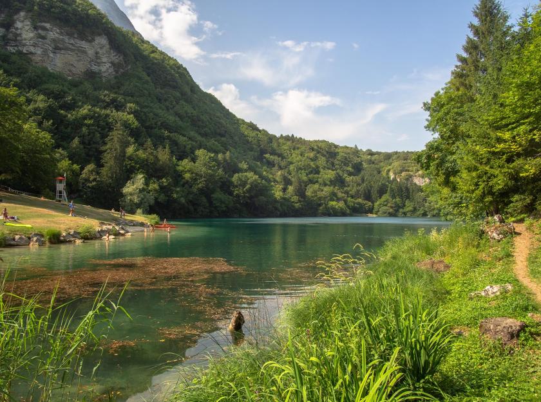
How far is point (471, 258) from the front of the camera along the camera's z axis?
1159cm

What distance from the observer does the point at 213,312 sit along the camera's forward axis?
11.8m

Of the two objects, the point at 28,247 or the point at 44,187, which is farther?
the point at 44,187

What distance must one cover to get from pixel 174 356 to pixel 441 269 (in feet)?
30.6

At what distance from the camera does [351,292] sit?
24.4 feet

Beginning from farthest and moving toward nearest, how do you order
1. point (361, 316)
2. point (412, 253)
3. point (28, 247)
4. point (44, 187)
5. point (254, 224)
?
point (254, 224) > point (44, 187) > point (28, 247) > point (412, 253) > point (361, 316)

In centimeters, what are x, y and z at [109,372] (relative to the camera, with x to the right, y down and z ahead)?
(-346, 371, 725)

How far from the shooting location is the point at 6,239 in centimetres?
2586

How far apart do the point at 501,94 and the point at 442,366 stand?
60.8 feet

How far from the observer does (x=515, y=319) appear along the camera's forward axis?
20.9 ft

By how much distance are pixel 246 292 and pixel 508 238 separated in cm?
1051

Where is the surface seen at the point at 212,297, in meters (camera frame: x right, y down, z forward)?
(-2.38, 3.98, 13.87)

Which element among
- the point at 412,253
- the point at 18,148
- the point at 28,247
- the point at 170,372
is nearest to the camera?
the point at 170,372

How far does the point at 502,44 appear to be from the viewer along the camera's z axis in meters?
22.8

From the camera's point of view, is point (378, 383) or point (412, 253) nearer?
point (378, 383)

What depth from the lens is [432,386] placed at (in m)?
4.08

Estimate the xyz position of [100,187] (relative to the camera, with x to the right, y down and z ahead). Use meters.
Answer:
(-36.10, -2.88, 71.56)

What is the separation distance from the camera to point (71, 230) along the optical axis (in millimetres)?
32594

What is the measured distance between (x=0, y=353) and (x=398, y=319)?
504cm

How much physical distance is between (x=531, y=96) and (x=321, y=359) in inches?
696

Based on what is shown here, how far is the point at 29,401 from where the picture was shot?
226 inches

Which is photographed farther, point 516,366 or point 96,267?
point 96,267

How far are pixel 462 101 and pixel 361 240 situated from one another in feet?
57.7
